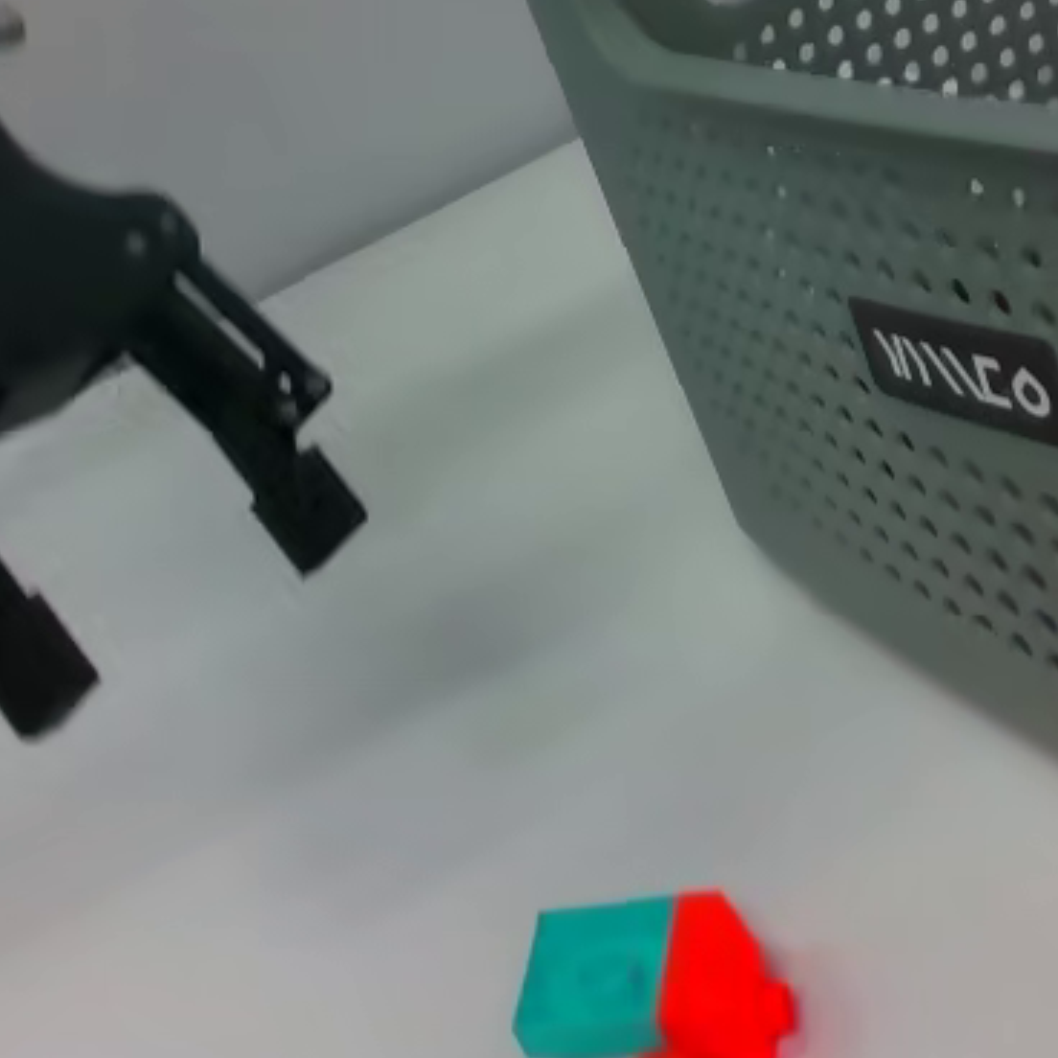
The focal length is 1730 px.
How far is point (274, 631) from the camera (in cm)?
53.1
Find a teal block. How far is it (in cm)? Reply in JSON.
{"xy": [599, 958], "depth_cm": 34.6}
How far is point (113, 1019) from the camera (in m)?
0.404
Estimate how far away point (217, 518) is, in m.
0.616
